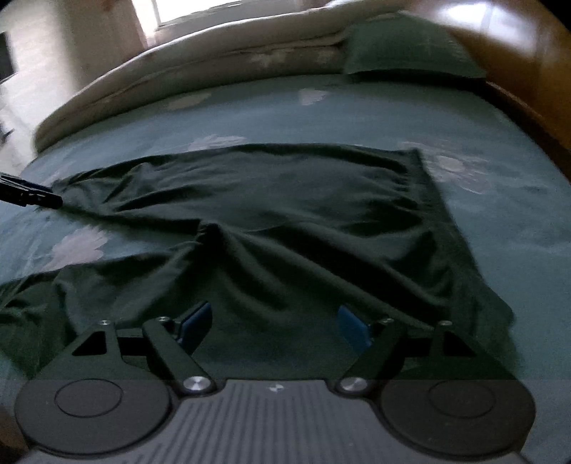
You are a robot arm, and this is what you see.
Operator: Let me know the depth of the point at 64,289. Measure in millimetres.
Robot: Close to 251 millimetres.
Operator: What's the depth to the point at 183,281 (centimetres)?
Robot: I'd say 23.9 centimetres.
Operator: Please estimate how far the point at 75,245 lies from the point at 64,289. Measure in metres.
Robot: It comes to 0.112 metres.
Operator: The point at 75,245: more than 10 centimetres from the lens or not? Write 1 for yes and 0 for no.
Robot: 1
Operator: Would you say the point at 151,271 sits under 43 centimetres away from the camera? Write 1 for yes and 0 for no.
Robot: 1
